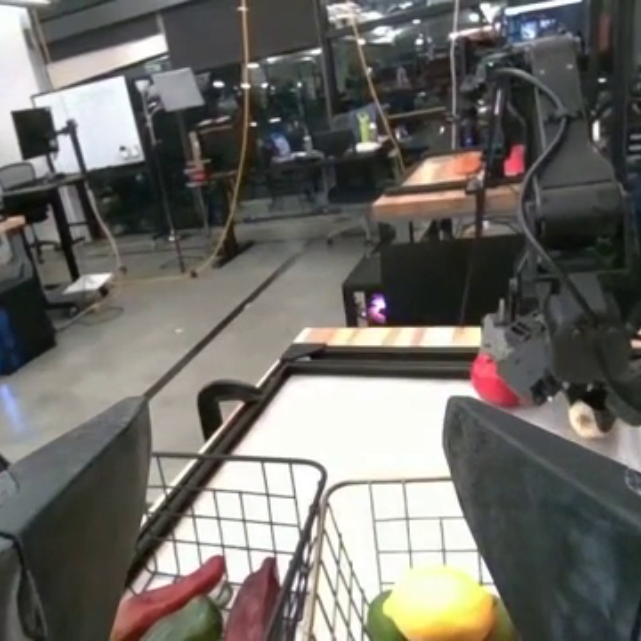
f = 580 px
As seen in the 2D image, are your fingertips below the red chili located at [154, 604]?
No.
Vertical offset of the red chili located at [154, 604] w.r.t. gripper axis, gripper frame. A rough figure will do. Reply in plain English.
Shift 320 millimeters down to line up.
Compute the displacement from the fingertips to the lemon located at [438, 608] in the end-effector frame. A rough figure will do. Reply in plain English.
116 millimeters to the right, 245 millimeters down and 192 millimeters forward in the hand's frame.
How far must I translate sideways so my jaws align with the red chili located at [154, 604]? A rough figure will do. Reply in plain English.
Around 85 millimeters to the left.
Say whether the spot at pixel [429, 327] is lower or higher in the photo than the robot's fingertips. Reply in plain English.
The spot at pixel [429, 327] is higher in the photo.
